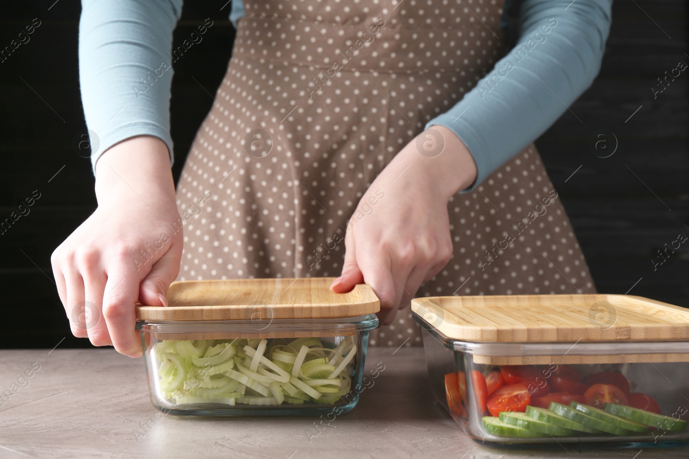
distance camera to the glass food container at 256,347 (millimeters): 509
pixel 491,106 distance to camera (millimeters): 711
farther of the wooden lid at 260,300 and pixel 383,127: pixel 383,127
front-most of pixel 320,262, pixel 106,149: pixel 106,149
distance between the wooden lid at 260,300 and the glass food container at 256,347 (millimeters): 98
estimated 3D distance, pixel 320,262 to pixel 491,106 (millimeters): 238
